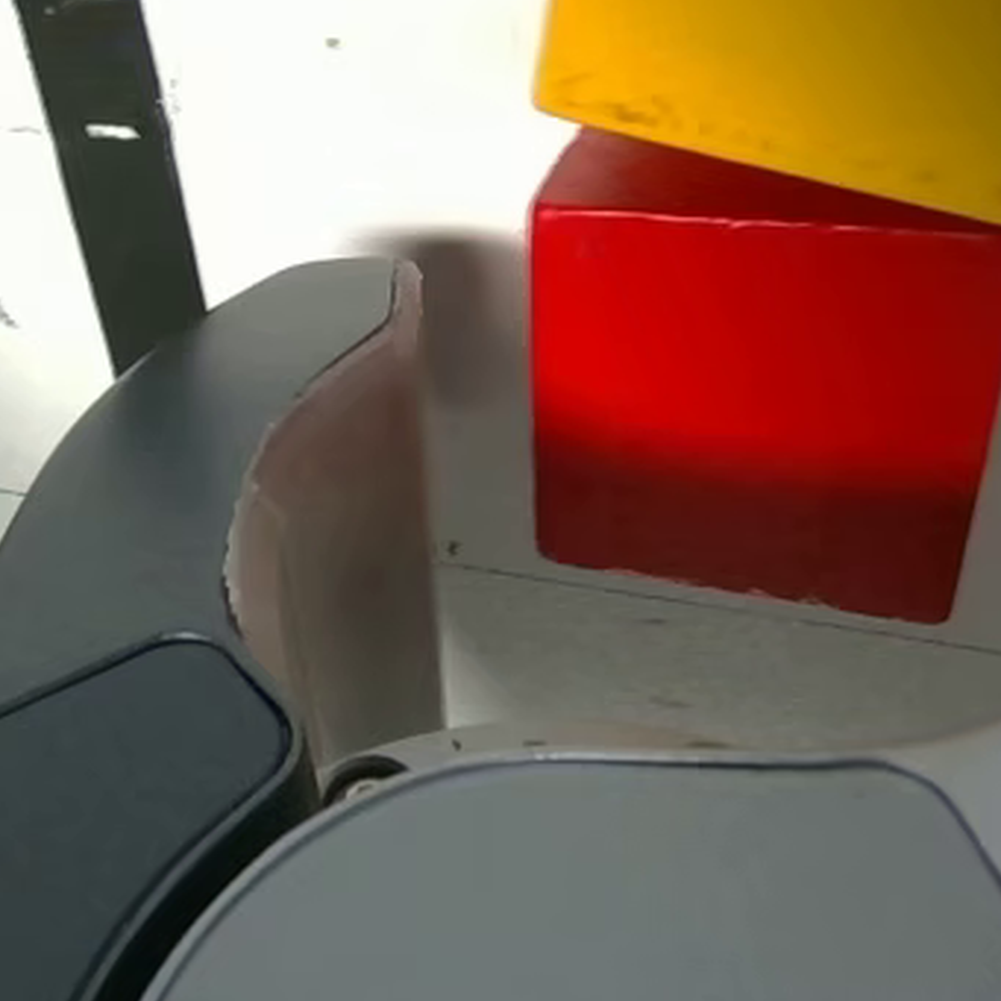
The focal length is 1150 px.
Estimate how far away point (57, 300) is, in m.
0.179
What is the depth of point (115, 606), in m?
0.077
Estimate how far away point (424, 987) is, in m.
0.052
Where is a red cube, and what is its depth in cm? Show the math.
Position in the image: (773, 353)
Endpoints: (531, 335), (986, 438)
Size in pixels = √((986 − 531)² + (438 − 335)²) = 467 px
Physical size ≈ 4.0 cm
Depth = focal length × physical size ÷ size in pixels = 1150 × 4.0 ÷ 467 = 9.9 cm
